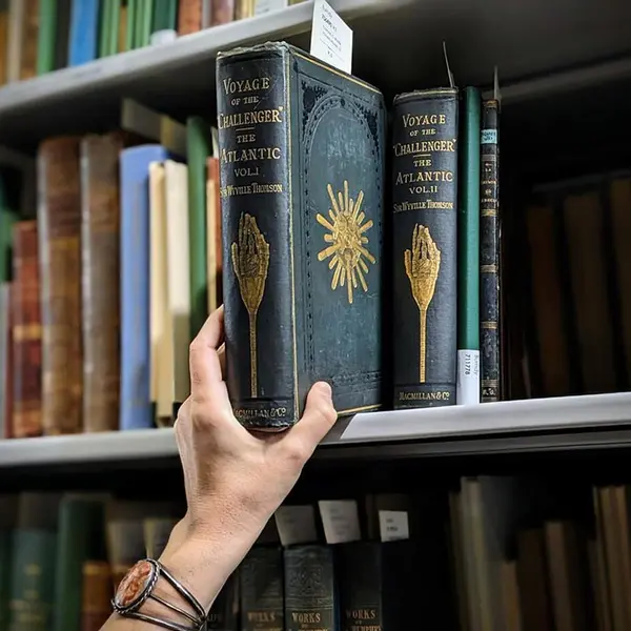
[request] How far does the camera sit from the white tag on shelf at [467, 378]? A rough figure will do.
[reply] The depth is 93 cm.
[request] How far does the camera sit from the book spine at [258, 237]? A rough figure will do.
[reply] The depth is 88 cm.
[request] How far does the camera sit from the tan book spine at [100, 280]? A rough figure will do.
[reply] The depth is 108 cm.
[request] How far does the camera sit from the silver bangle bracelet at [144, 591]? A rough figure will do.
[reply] The depth is 89 cm.
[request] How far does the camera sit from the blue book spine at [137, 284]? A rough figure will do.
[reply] The depth is 105 cm.
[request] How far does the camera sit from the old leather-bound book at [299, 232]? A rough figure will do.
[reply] The depth is 88 cm.
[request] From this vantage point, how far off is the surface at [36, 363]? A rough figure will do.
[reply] Looks like 112 cm.
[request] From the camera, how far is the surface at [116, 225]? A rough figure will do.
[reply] The surface at [116, 225] sits about 108 cm away.
